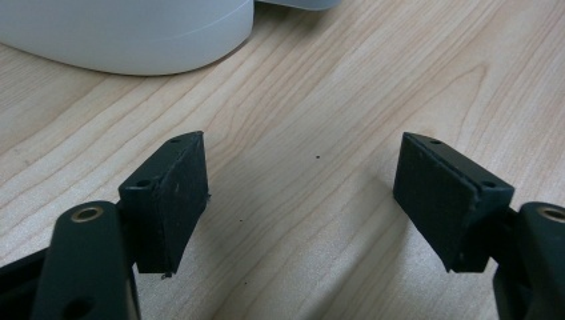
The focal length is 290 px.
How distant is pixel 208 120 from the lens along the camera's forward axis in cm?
11.7

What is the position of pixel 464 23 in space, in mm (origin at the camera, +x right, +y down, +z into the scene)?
(92, -69, 145)

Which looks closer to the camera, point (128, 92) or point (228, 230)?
point (228, 230)

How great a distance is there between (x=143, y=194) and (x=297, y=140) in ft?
0.21

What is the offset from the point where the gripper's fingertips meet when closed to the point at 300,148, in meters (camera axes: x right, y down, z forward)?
(0.002, 0.000, 0.005)

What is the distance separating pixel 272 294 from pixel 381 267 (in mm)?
36

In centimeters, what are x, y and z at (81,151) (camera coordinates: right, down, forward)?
(-7.7, -0.3, 11.0)

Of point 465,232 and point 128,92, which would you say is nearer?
point 465,232

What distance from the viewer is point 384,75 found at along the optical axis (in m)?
0.13

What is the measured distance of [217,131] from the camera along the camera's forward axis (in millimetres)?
115

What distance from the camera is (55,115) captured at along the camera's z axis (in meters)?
0.12

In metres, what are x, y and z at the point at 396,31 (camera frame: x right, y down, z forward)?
(0.056, -0.063, 0.142)

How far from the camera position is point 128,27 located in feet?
0.34

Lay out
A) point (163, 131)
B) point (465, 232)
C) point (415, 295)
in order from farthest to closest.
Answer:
point (163, 131) > point (415, 295) > point (465, 232)

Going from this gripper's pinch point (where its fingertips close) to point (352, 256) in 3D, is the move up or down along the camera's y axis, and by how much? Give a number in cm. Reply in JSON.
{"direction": "down", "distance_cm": 3.7}

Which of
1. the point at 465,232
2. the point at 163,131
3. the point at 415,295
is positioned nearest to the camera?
the point at 465,232

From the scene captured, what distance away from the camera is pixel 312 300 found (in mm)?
89

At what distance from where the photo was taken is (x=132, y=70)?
4.72 inches

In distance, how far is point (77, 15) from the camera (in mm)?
100

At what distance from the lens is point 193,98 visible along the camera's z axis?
122mm

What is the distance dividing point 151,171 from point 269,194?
0.148 feet

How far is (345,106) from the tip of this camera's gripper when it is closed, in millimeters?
32

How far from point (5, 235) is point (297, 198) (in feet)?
0.33

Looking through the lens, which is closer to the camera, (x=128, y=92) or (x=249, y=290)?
(x=249, y=290)

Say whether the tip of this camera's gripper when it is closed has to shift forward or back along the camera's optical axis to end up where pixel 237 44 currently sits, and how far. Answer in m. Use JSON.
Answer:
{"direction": "forward", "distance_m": 0.021}

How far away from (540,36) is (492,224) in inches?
5.36

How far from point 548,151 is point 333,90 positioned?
8.8cm
